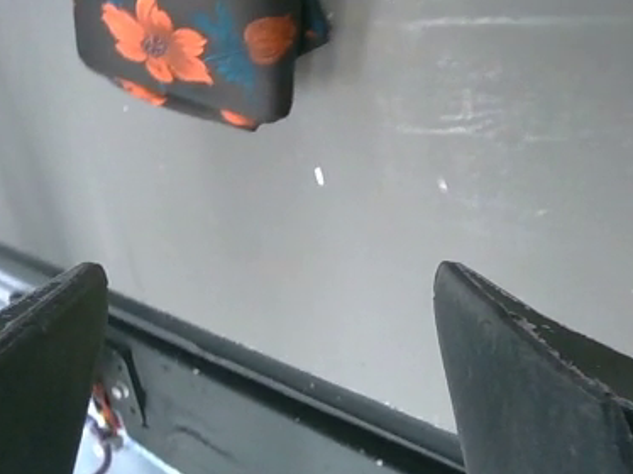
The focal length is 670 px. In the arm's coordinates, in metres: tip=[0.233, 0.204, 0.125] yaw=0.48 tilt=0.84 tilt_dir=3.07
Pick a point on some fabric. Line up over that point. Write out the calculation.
Fabric: at (197, 5)
Where the gripper would land: (503, 136)
Offset right in the image ≈ -0.090 m
Offset up in the image ≈ 0.037 m
Image right, in the arm's axes = (cos(yaw), sin(yaw)) = (cos(0.48), sin(0.48)) = (0.887, 0.462)
Image up, in the arm's axes = (-sin(yaw), cos(yaw)) = (-0.462, 0.887)
Move = offset right · image right + offset up · image up = -0.090 · (0.887, 0.462) + 0.037 · (-0.462, 0.887) = (-0.097, -0.009) m
New position = tip + move = (0.233, 0.204) + (-0.097, -0.009) = (0.136, 0.195) m
Distance to move = √((-0.097)² + (-0.009)²) = 0.097 m
Already lined up (within 0.02 m)? 0.097 ≥ 0.02, so no
